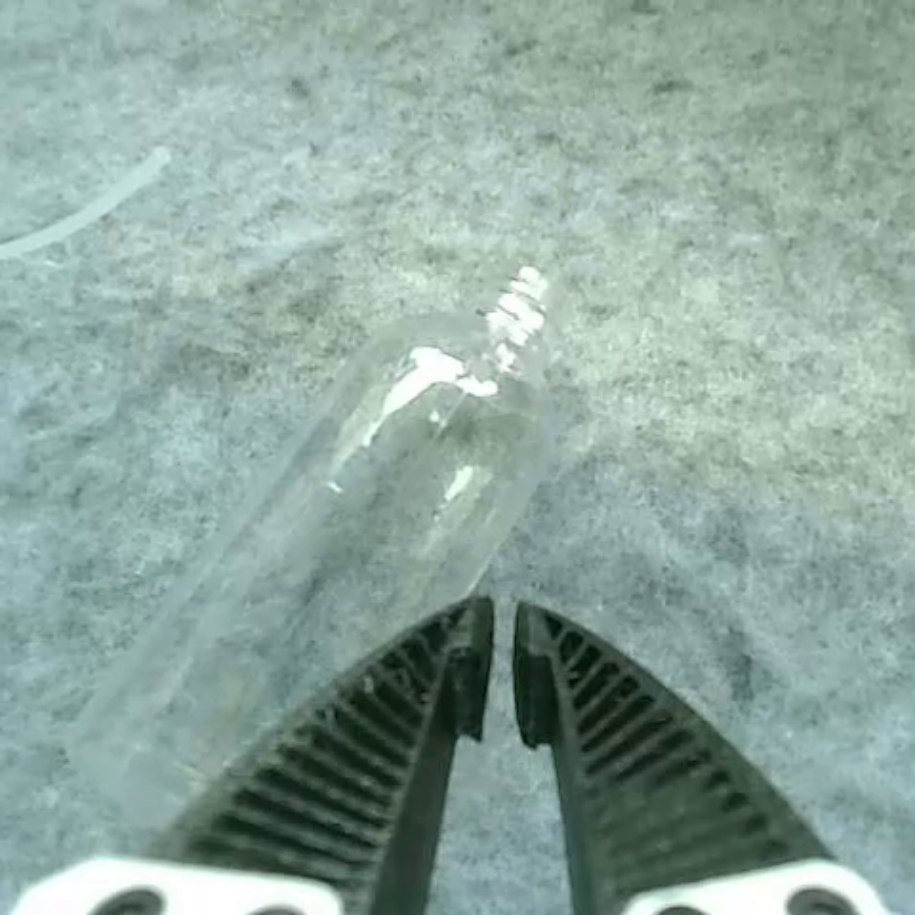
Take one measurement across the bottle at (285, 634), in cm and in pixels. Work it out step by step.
Physical size ≈ 13.3 cm
Edge pixels: (141, 822), (549, 294)
Apparent size = √((549 - 141)² + (822 - 294)²) = 667 px
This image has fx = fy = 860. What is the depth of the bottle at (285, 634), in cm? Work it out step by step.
Depth = focal length · physical size / apparent size = 860 · 13.3 / 667 = 17.1 cm
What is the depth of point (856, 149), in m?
0.20
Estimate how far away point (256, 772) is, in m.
0.09
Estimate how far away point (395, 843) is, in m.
0.08
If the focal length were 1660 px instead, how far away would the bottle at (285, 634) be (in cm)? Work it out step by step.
Depth = focal length · physical size / apparent size = 1660 · 13.3 / 667 = 33.1 cm
